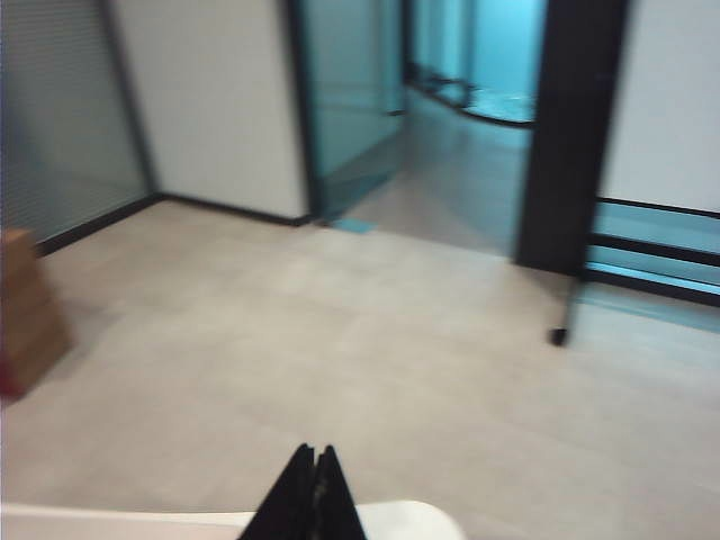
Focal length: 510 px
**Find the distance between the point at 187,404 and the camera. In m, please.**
1.54 metres

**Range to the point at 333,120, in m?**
2.52 metres

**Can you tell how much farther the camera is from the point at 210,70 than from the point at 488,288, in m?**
0.32 metres

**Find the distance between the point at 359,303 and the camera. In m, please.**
2.01 metres

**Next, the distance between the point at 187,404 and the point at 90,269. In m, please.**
1.09 metres

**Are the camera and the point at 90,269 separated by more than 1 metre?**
Yes

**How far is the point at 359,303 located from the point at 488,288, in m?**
0.53 metres

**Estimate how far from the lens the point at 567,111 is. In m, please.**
1.86 metres

